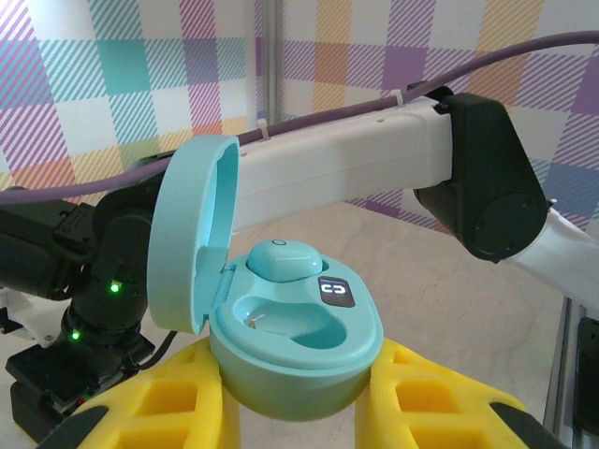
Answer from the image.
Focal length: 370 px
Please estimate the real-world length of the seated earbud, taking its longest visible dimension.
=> approx. 2.1 centimetres
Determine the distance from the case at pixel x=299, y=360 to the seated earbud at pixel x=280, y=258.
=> approx. 3.5 centimetres
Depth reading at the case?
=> approx. 6.6 centimetres
